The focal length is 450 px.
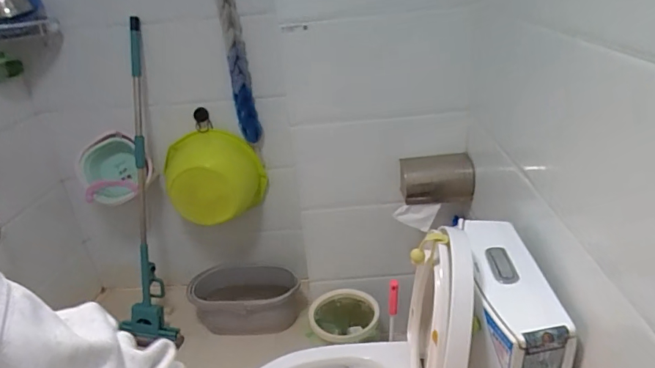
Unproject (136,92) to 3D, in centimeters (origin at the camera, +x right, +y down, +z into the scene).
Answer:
(-70.1, -33.8, 165.5)

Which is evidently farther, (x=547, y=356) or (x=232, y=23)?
(x=232, y=23)

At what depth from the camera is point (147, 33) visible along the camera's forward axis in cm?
156.9

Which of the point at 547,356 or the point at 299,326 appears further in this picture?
the point at 299,326

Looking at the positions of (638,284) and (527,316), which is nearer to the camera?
(527,316)

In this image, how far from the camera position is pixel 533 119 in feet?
4.394

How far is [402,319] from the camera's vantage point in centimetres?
173.0

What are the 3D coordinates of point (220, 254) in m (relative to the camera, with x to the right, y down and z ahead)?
(-0.445, 0.293, 1.867)

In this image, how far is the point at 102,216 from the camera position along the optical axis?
6.053 ft

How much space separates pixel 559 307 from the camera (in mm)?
721

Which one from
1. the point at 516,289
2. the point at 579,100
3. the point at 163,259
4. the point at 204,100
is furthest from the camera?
the point at 163,259

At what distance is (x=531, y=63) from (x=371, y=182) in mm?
620

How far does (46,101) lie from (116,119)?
30.6 cm

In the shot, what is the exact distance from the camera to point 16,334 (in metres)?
0.234

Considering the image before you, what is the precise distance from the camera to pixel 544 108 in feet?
4.229

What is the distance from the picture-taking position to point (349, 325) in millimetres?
1561

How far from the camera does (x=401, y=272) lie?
5.089 ft

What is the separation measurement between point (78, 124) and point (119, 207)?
0.354m

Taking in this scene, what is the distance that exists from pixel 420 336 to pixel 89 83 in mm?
1443

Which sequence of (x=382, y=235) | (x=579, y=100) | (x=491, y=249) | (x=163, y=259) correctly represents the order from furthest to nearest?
(x=163, y=259), (x=382, y=235), (x=579, y=100), (x=491, y=249)

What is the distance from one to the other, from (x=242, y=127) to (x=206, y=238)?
1.705 feet

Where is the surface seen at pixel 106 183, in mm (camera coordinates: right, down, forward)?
(-852, -1, 1737)

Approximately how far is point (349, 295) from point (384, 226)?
28.7 centimetres
